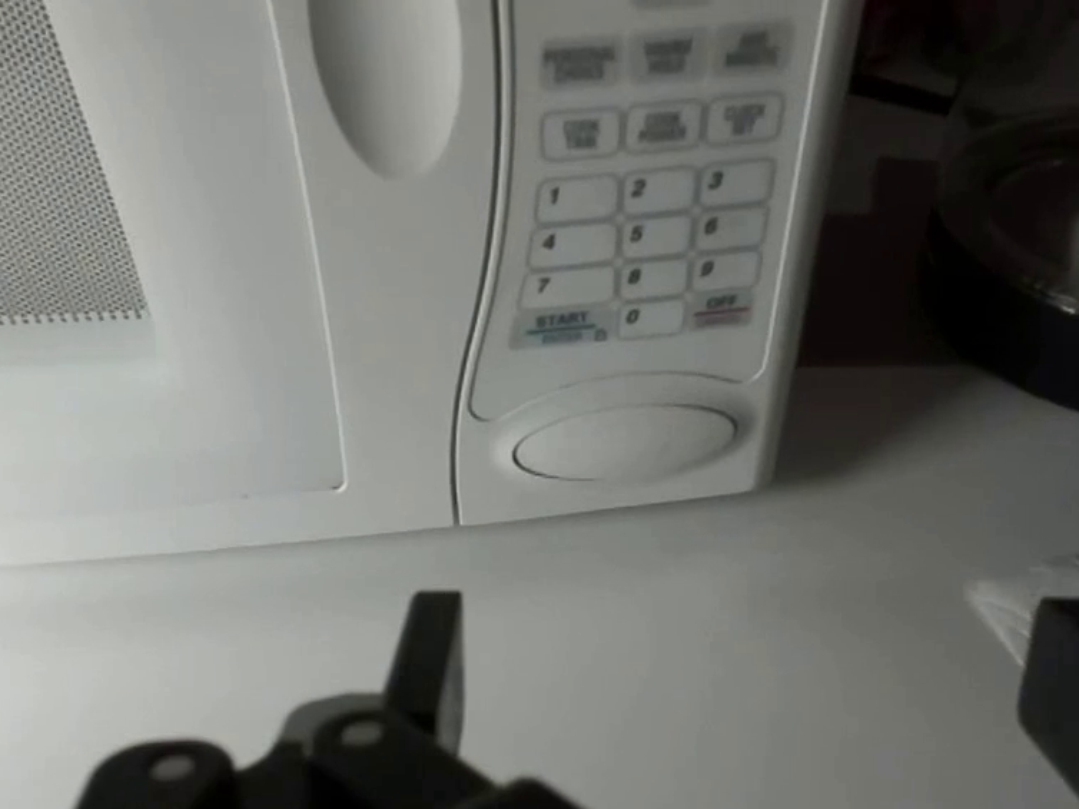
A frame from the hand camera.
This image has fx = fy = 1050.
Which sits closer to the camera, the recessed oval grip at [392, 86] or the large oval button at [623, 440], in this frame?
the recessed oval grip

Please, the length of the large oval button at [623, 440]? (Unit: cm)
~6.5 centimetres

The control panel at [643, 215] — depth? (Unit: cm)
~25.0 centimetres

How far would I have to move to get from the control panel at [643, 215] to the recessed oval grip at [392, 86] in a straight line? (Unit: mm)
~66 millimetres

